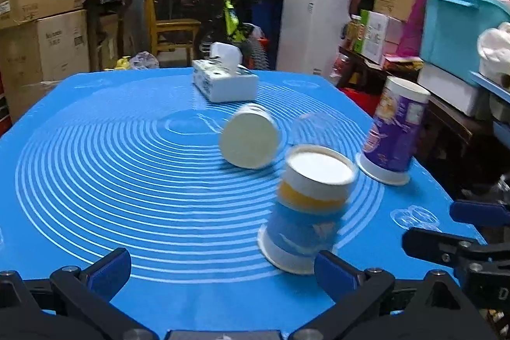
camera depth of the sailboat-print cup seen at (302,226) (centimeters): 19.8
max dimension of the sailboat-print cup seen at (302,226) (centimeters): 10.0
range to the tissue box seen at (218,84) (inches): 18.7
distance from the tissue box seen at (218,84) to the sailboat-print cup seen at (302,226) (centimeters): 34.7
